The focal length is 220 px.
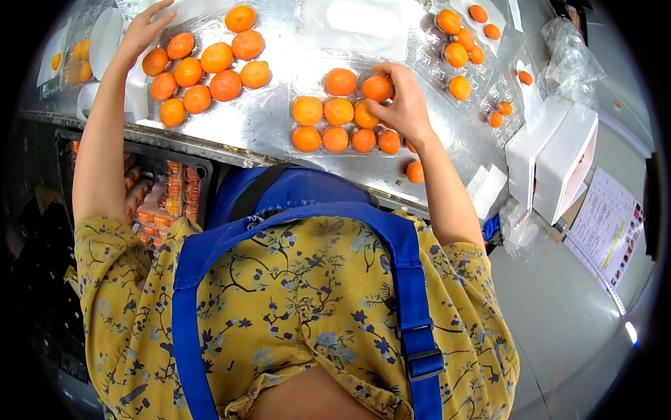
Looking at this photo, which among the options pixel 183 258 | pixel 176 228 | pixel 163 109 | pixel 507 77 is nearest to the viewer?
pixel 183 258

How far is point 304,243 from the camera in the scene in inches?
7.58

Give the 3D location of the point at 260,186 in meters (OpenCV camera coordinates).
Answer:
(-0.116, -0.035, 0.332)

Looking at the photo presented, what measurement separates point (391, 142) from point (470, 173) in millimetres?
336

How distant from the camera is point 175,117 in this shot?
266mm

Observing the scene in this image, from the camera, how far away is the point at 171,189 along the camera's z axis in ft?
1.179

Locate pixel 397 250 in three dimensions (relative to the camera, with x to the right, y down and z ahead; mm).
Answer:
(57, 37, 180)

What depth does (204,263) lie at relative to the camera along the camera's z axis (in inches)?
4.67

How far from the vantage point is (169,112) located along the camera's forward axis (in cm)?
25.6

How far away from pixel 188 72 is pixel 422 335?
43.8cm

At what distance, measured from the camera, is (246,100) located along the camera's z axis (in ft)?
1.055

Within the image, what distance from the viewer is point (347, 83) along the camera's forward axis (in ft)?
0.996

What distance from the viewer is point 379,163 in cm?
46.7

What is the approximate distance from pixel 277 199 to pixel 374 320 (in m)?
0.179

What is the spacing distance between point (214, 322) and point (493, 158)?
29.89 inches

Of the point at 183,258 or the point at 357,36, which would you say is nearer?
the point at 183,258

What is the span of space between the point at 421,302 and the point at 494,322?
0.104 m

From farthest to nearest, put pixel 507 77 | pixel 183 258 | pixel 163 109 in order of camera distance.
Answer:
pixel 507 77, pixel 163 109, pixel 183 258

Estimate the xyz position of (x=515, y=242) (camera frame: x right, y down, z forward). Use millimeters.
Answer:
(827, 155, 703)

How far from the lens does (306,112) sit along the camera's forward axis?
0.321 metres

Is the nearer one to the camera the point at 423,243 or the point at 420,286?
the point at 420,286

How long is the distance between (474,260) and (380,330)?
186 millimetres

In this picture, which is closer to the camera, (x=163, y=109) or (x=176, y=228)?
(x=176, y=228)
